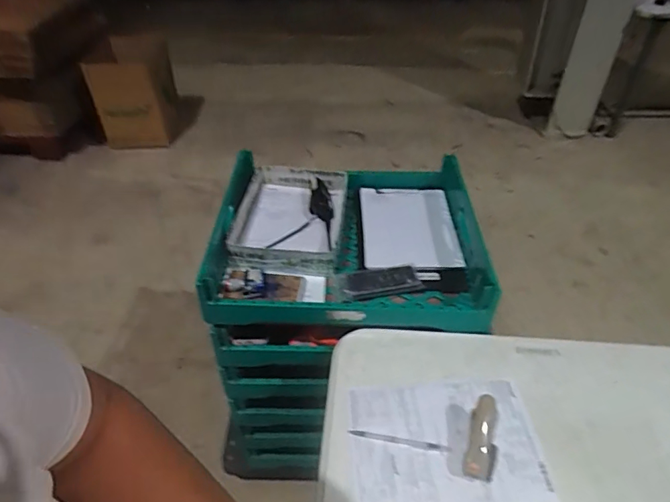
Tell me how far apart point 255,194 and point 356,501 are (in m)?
0.753

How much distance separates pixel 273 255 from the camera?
38.88 inches

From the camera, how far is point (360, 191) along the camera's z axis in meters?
1.245

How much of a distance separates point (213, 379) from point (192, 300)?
366mm

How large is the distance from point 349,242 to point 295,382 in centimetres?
33.9

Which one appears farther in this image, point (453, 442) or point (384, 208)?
point (384, 208)

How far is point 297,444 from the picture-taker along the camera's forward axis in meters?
1.238

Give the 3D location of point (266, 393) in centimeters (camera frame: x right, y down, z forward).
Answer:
(-15.7, 32.6, 108.5)

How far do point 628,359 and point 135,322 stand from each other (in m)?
1.892

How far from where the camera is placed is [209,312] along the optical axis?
908 millimetres

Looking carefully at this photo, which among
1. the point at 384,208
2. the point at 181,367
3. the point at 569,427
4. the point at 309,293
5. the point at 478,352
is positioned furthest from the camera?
the point at 181,367

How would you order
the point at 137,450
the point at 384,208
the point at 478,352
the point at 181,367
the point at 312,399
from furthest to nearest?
the point at 181,367 > the point at 384,208 > the point at 312,399 > the point at 478,352 > the point at 137,450

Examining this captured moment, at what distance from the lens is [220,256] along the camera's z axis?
3.285 ft

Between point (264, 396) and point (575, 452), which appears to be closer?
point (575, 452)

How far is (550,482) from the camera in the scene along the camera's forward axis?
704 millimetres

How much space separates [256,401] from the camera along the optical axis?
3.646 feet

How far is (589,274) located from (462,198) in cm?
124.4

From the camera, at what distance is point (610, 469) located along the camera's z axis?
711 millimetres

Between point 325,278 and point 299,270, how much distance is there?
0.196 ft

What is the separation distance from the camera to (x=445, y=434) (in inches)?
29.90

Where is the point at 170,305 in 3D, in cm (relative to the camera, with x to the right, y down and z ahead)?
(-71.3, 23.7, 205.0)

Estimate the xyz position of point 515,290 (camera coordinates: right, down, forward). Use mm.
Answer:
(837, 182, 2192)

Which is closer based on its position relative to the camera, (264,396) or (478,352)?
(478,352)
